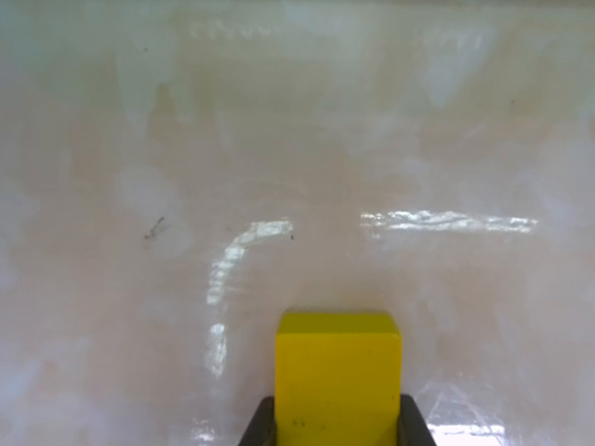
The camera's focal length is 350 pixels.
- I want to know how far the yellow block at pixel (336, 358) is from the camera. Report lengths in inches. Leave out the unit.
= 3.2
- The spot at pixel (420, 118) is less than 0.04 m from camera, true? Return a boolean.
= false
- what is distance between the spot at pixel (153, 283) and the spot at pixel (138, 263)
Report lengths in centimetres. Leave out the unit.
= 0.6
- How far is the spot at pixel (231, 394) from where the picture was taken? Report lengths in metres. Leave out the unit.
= 0.101
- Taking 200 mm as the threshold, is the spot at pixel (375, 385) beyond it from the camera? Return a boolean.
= false
